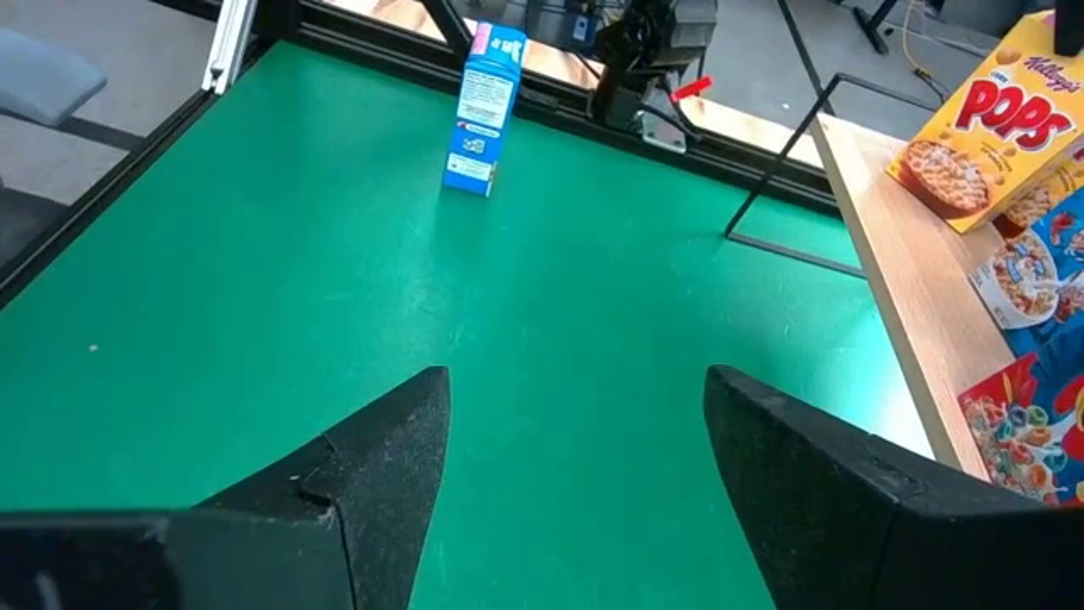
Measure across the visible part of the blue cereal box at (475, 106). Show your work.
True size ≈ 4.0 cm
Endpoints: (457, 102), (508, 114)
Size in pixels = √((508 − 457)² + (114 − 102)²) = 52 px
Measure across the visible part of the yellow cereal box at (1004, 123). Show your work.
True size ≈ 8.5 cm
Endpoints: (962, 84), (1055, 170)
Size in pixels = √((1055 − 962)² + (170 − 84)²) = 127 px
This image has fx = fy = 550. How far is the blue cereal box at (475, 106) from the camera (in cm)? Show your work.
Depth = focal length × true size ÷ size in pixels = 550 × 4.0 ÷ 52 = 42.3 cm
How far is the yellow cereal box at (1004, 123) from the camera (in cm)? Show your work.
Depth = focal length × true size ÷ size in pixels = 550 × 8.5 ÷ 127 = 36.8 cm
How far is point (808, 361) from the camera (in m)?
0.480
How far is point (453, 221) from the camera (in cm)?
46.9
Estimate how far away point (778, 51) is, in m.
3.182
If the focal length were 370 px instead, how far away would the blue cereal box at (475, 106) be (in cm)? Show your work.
Depth = focal length × true size ÷ size in pixels = 370 × 4.0 ÷ 52 = 28.5 cm
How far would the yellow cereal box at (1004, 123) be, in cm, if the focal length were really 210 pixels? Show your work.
Depth = focal length × true size ÷ size in pixels = 210 × 8.5 ÷ 127 = 14.1 cm
